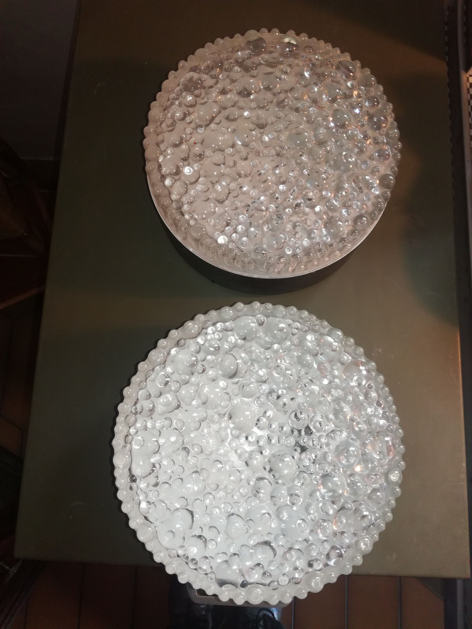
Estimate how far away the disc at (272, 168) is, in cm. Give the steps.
Endpoints: (143, 154), (400, 154)
Physical span ≈ 31.4 cm
Apparent span = 400 - 143 = 257 px
Focal length ≈ 490 px
Distance = focal length * physical span / apparent span = 490 * 31.4 / 257 = 59.9 cm
